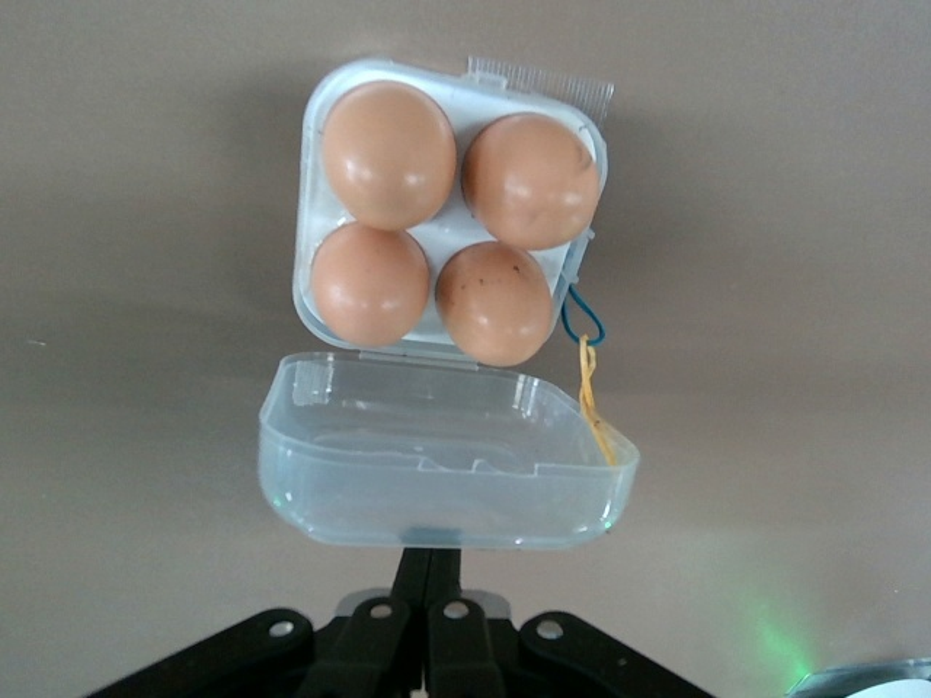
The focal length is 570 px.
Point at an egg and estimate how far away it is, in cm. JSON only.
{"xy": [389, 144], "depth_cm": 16.8}
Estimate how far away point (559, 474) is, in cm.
16.2
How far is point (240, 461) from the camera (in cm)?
28.9
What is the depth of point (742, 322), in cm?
29.3
